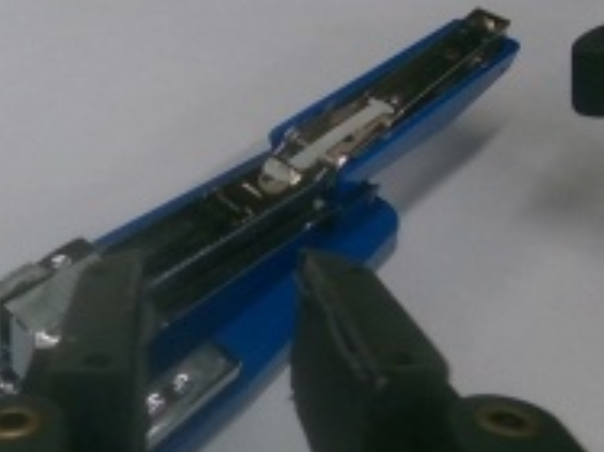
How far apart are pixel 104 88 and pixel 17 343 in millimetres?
160

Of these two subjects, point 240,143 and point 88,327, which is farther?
point 240,143

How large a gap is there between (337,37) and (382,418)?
0.261m

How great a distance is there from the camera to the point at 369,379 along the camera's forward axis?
0.263 ft

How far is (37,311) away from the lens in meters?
0.105

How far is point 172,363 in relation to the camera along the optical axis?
5.71 inches

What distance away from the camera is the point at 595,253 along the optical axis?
0.243 m

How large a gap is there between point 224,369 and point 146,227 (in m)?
0.035

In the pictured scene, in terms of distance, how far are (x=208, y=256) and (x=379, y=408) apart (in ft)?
0.268

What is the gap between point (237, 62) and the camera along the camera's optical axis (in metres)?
0.282

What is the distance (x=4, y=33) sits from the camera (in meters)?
0.259

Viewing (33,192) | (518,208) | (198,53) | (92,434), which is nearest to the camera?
(92,434)

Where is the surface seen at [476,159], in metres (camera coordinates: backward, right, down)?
(-0.268, 0.059, -0.023)

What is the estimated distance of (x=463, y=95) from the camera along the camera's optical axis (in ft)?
0.777

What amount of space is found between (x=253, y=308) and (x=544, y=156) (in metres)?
0.154

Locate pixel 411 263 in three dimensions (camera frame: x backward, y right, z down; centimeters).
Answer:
(-21.6, 3.1, 1.1)

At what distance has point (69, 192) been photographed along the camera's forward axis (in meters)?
0.202

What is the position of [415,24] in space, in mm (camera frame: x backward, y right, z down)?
(-345, 49, -92)

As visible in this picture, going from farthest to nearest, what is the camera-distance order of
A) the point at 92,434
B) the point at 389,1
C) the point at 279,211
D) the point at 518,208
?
the point at 389,1, the point at 518,208, the point at 279,211, the point at 92,434

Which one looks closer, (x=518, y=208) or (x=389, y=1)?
(x=518, y=208)

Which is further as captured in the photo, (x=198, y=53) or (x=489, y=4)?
(x=489, y=4)

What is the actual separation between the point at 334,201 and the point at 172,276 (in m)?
0.062

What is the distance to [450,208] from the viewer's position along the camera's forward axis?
0.242 m
